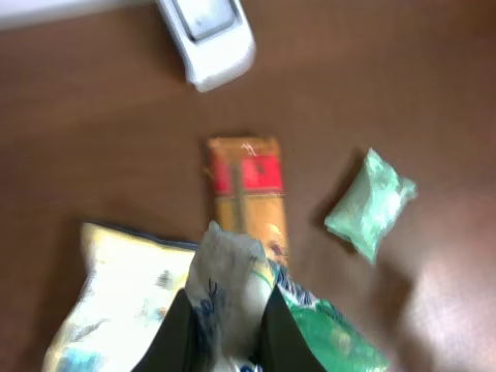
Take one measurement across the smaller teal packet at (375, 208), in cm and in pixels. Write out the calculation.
True size ≈ 8.1 cm
Opposite edges: (348, 191), (395, 221)
Apparent size = sqrt((395 - 348)^2 + (221 - 191)^2) = 56 px
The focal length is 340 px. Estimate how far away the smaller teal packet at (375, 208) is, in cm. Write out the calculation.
Depth = focal length * true size / apparent size = 340 * 8.1 / 56 = 49.2 cm
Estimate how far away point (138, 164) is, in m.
0.433
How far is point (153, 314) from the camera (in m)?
0.386
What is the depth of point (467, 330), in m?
0.497
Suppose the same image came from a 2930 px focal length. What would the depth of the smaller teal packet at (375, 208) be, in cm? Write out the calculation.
Depth = focal length * true size / apparent size = 2930 * 8.1 / 56 = 423.8 cm
